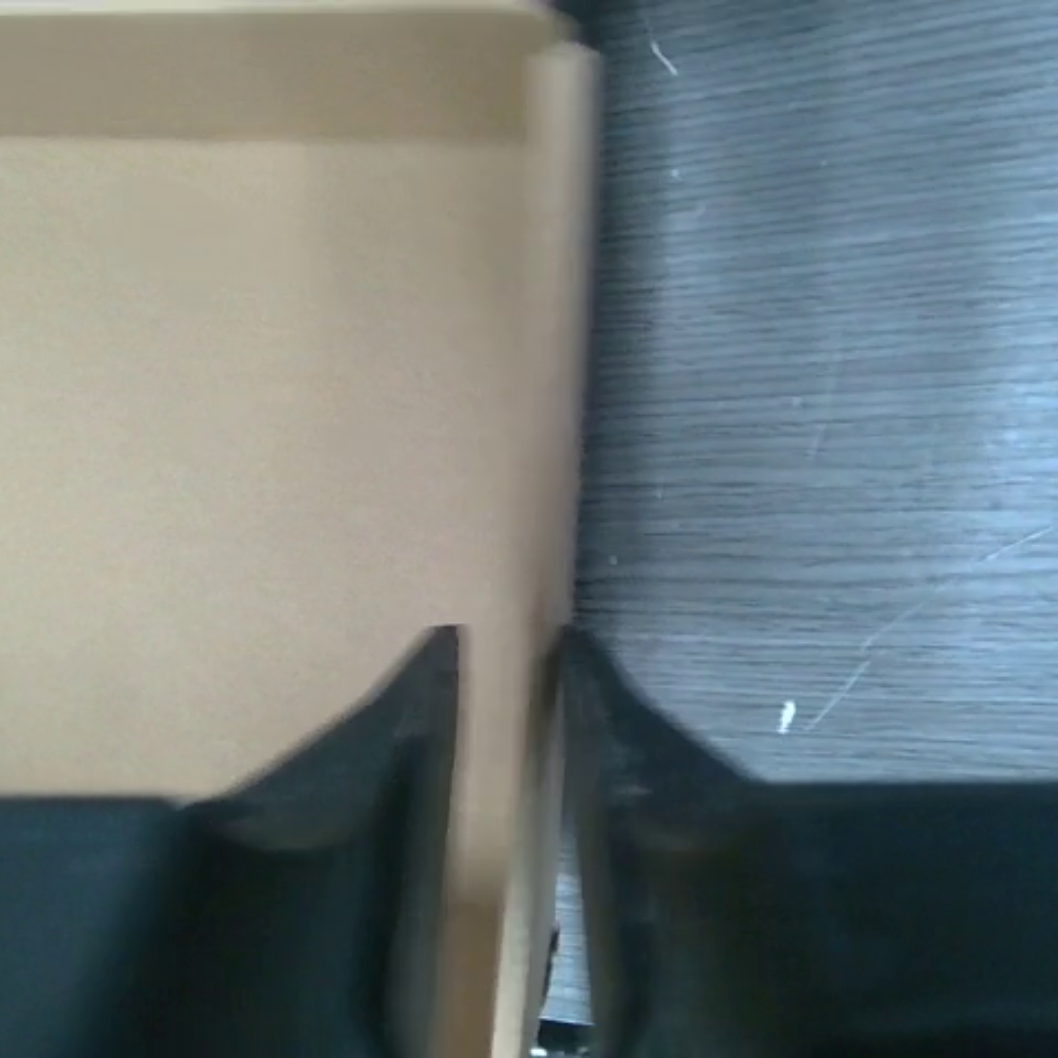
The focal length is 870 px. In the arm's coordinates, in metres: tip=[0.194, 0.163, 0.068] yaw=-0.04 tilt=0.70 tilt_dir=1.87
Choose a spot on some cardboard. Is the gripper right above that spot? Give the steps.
Cardboard: at (203, 347)
Where the gripper would land: (574, 564)
Offset right in the picture ~ -0.089 m
Offset up in the picture ~ 0.049 m
Picture right, in the arm's axes = (cos(yaw), sin(yaw)) = (cos(-0.04), sin(-0.04)) = (0.999, -0.040)
Picture up, in the arm's axes = (-sin(yaw), cos(yaw)) = (0.040, 0.999)
Move = offset right * picture right + offset up * picture up = -0.089 * (0.999, -0.040) + 0.049 * (0.040, 0.999) = (-0.087, 0.053) m
Goal = tip + move = (0.194, 0.163) + (-0.087, 0.053) = (0.107, 0.216) m
Length of the move = sqrt((-0.087)**2 + 0.053**2) = 0.102 m
Lined up (within 0.02 m)? 0.102 >= 0.02, so no
